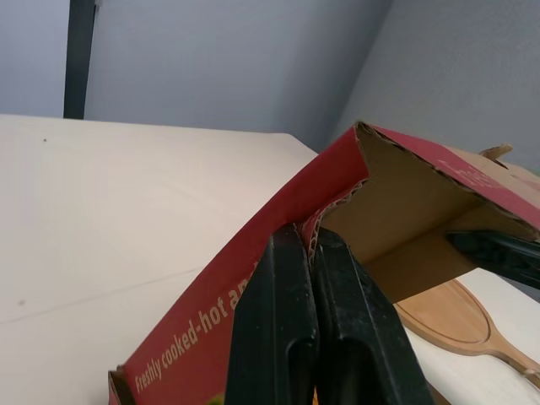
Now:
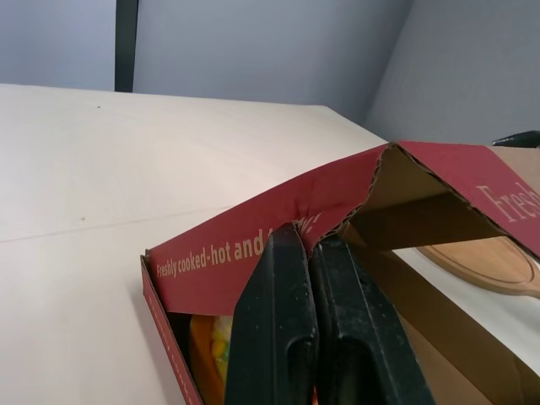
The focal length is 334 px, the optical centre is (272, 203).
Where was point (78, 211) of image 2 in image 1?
[18, 292]
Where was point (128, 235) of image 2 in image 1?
[81, 322]
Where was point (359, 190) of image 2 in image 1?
on the gripper
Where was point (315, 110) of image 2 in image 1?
[281, 138]
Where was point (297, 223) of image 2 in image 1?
on the gripper
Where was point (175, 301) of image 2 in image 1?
out of view
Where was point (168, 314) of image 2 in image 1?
out of view
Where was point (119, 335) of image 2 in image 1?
out of view
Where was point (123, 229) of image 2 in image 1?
[75, 313]
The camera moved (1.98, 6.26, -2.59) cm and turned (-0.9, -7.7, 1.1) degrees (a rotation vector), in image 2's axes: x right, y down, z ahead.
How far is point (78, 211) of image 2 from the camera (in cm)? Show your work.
Same point in image 1: (18, 292)
Lens distortion: small
Without the rotation = (18, 292) rotated by (0.9, 7.7, -1.1) degrees = (85, 283)
Disparity in y = 283 − 211 = 72 px
Pixels from centre = 283 − 203 = 80 px
Depth = (focal length × move down − pixels from centre × move ahead) ÷ disparity = (334 × 6.26 − 80 × (-2.59)) ÷ 72 = (2090.84 − (-207.2)) ÷ 72 = 2298.04 ÷ 72 = 31.9 cm
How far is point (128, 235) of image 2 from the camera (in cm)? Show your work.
Same point in image 1: (81, 322)
Lens distortion: small
Without the rotation = (81, 322) rotated by (0.9, 7.7, -1.1) degrees = (139, 312)
Disparity in y = 312 − 235 = 77 px
Pixels from centre = 312 − 203 = 109 px
Depth = (focal length × move down − pixels from centre × move ahead) ÷ disparity = (334 × 6.26 − 109 × (-2.59)) ÷ 77 = (2090.84 − (-282.31)) ÷ 77 = 2373.15 ÷ 77 = 30.8 cm
